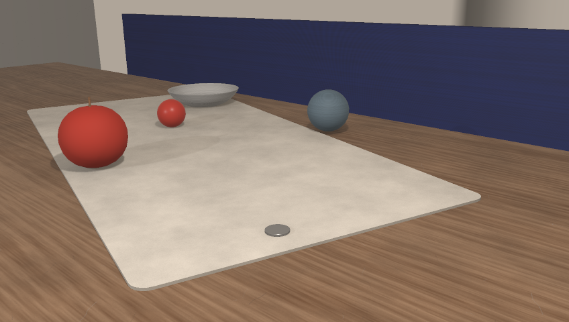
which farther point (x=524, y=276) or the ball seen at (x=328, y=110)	the ball seen at (x=328, y=110)
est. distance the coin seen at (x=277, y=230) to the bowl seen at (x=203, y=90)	58.0 cm
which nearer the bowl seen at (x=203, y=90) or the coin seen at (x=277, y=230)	the coin
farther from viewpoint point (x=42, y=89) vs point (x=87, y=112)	point (x=42, y=89)
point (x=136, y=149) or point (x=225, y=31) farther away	point (x=225, y=31)
